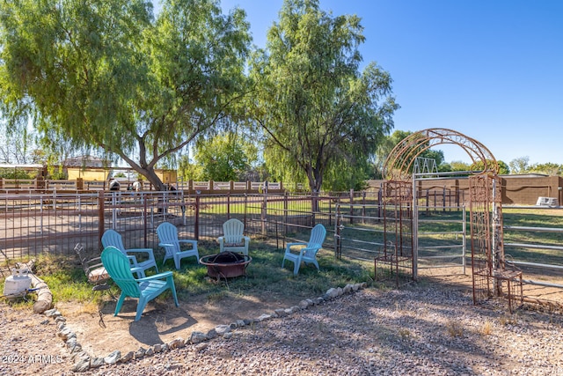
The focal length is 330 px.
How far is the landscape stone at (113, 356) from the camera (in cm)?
312.0
